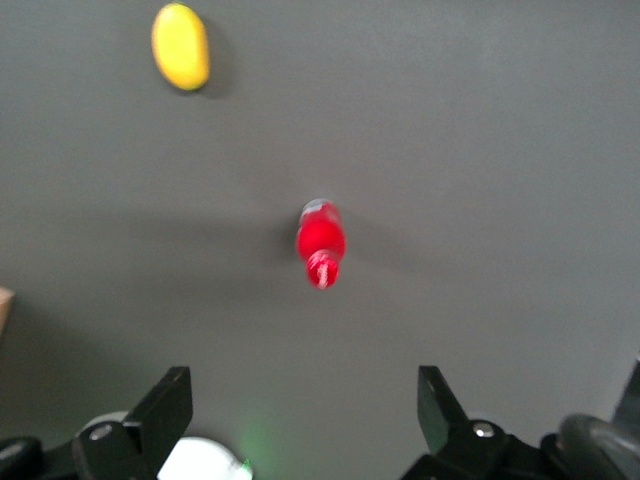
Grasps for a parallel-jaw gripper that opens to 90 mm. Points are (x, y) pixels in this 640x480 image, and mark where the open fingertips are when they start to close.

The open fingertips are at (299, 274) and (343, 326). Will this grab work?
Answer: No

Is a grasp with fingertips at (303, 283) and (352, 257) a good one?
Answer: Yes

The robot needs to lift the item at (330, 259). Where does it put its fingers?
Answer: [[283, 255], [359, 263]]

